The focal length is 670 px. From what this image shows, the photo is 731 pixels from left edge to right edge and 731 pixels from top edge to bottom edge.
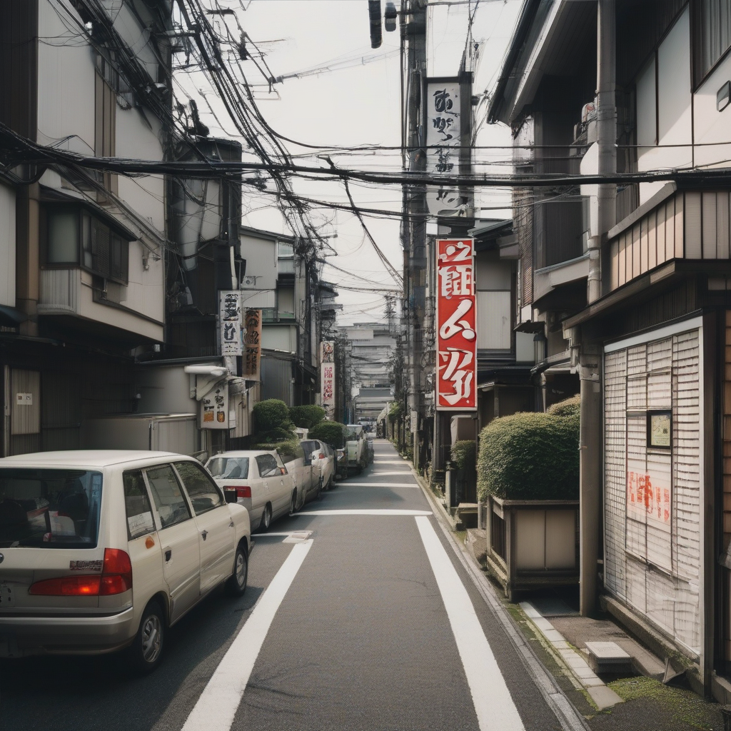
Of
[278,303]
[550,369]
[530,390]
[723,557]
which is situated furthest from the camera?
[278,303]

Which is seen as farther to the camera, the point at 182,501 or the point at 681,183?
the point at 182,501

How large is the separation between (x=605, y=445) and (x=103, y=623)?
534 cm

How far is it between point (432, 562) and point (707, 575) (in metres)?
6.19

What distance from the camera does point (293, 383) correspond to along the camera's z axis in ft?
115

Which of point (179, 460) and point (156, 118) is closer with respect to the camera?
point (179, 460)

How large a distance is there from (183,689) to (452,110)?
49.2ft

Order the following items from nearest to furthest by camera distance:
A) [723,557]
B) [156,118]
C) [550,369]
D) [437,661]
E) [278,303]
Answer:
1. [723,557]
2. [437,661]
3. [550,369]
4. [156,118]
5. [278,303]

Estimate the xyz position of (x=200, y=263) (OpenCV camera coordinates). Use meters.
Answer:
(-6.30, -3.92, 25.84)

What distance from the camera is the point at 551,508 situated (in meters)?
8.06

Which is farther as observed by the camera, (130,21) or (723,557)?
(130,21)

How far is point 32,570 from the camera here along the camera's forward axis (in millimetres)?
5043

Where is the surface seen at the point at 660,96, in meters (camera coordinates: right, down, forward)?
(3.87, -3.53, 8.84)

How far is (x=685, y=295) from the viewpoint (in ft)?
17.6

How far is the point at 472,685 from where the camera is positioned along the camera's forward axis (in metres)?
5.49

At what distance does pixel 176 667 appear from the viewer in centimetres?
587

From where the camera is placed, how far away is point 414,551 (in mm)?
11547

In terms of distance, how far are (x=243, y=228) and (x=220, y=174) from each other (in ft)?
86.9

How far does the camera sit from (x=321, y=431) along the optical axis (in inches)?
1211

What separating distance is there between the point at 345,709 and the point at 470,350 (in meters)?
12.7

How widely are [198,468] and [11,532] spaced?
8.01 feet

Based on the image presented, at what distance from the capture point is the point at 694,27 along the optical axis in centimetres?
771

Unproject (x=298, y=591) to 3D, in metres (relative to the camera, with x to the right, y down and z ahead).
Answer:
(-0.86, 2.90, 8.66)
